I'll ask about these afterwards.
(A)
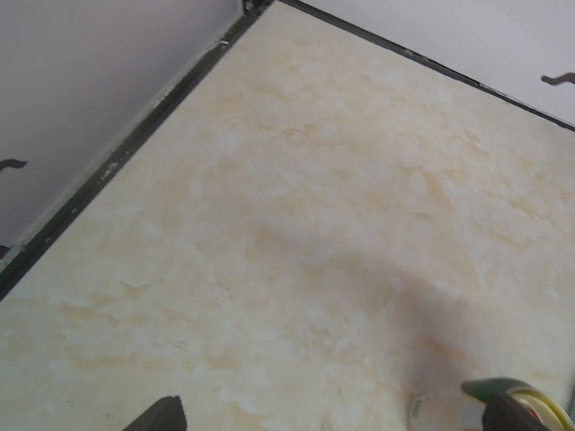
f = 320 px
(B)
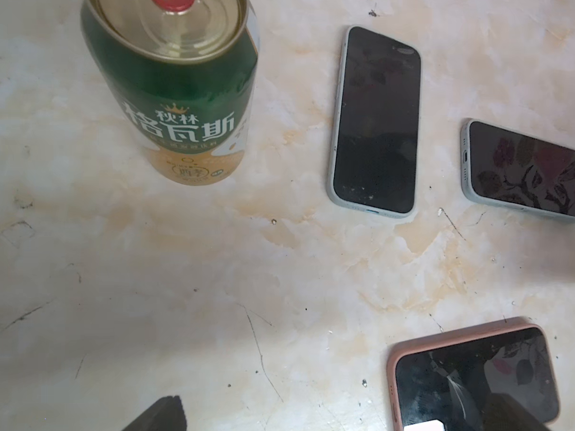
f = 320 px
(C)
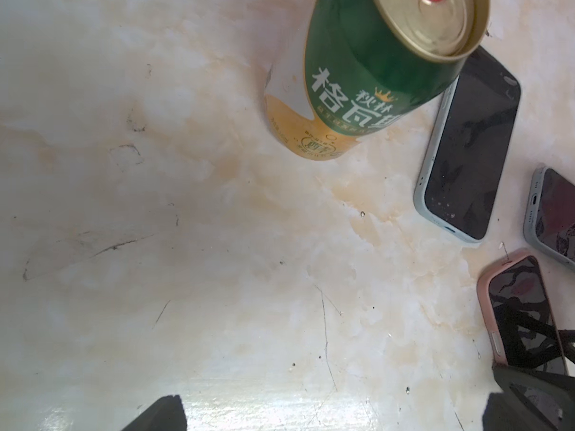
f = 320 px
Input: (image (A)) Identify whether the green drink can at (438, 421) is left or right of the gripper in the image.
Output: I'd say right.
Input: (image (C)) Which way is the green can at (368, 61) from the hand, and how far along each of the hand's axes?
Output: It needs 0.014 m to the right, 0.088 m up and 0.060 m forward.
